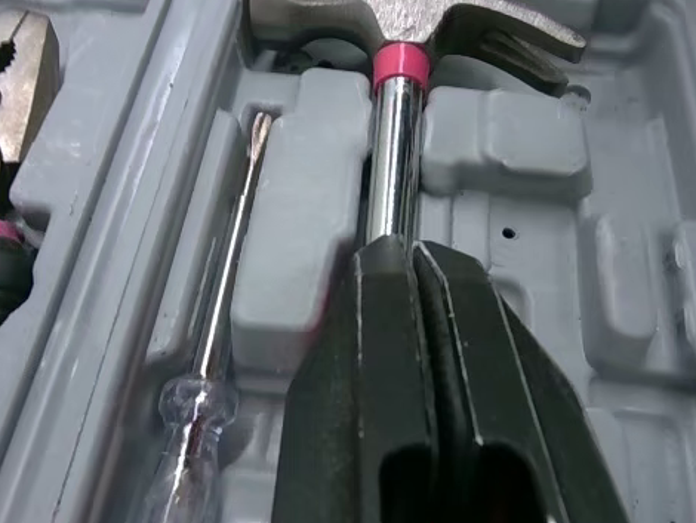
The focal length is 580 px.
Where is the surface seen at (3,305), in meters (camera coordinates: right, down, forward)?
(-0.057, 0.007, 0.099)

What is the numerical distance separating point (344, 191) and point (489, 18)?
0.058 m

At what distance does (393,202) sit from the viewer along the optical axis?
11.3 cm

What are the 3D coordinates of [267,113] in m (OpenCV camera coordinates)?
(-0.017, -0.031, 0.125)

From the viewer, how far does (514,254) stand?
117mm

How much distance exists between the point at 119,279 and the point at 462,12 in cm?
9.3

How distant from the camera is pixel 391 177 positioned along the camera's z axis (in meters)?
0.115

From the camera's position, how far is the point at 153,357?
95 mm

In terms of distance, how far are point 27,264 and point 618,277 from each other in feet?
0.351

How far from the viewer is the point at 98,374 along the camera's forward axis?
0.089m

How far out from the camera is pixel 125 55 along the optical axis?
12.3 centimetres

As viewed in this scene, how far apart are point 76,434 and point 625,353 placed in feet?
0.296

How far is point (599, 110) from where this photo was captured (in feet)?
0.456

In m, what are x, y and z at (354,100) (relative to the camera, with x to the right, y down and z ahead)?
(0.001, -0.034, 0.122)

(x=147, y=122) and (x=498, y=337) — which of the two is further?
(x=147, y=122)

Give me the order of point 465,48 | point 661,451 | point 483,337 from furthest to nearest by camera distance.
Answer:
point 465,48
point 661,451
point 483,337

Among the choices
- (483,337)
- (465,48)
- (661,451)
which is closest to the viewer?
(483,337)

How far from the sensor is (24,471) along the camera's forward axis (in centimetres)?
8.2

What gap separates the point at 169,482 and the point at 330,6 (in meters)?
0.102

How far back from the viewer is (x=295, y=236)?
0.104 m

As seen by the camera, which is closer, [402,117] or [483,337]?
[483,337]

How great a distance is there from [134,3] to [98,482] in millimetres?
114
